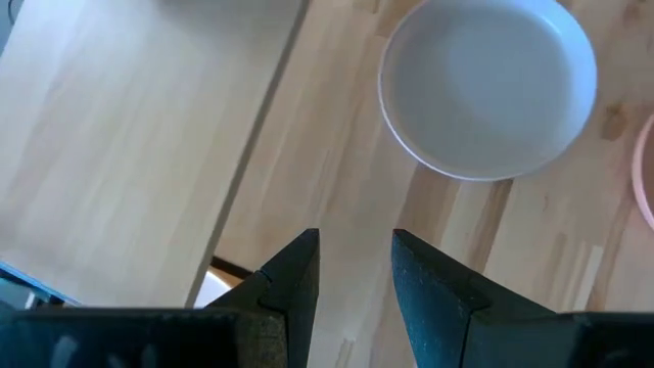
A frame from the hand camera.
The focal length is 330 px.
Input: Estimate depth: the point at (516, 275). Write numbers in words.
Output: thirty centimetres
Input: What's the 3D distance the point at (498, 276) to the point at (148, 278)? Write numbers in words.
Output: twenty-eight centimetres
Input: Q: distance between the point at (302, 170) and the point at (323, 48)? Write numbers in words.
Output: thirteen centimetres
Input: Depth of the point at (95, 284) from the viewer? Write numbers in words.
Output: twenty centimetres
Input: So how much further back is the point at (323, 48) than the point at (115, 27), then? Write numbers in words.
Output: thirteen centimetres
